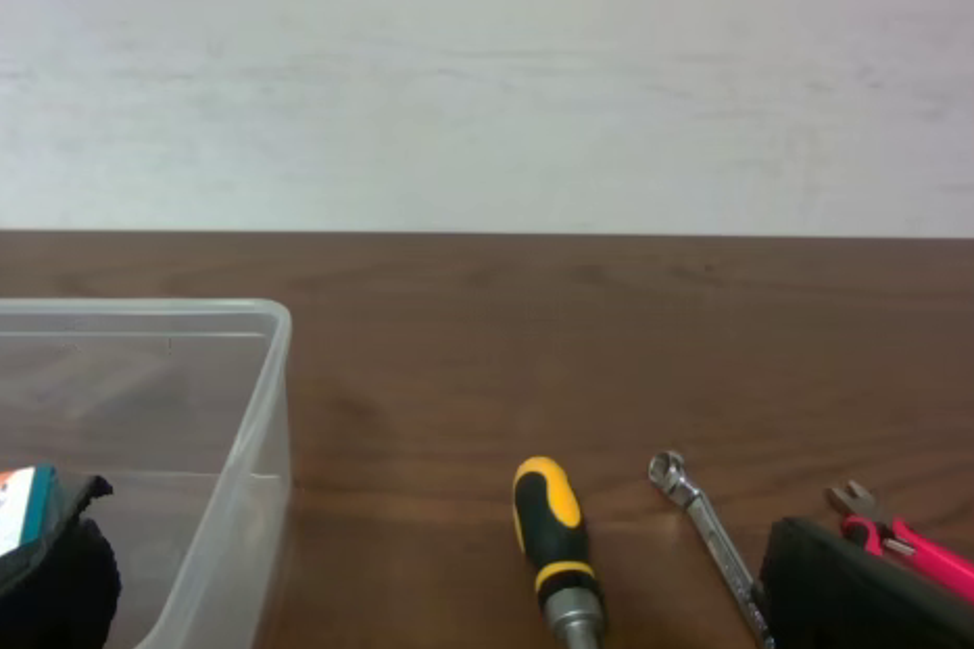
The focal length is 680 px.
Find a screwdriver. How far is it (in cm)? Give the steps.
Position in the image: (547, 510)
Endpoints: (535, 588), (592, 575)
Size in pixels = √((592 − 535)² + (588 − 575)²) = 58 px
True size ≈ 2.3 cm
Depth = focal length × true size / size in pixels = 680 × 2.3 / 58 = 27.0 cm
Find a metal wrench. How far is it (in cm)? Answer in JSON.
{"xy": [668, 474], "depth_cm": 33.9}
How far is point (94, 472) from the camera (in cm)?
34.9
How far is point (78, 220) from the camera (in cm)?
63.4
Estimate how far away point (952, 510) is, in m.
0.325
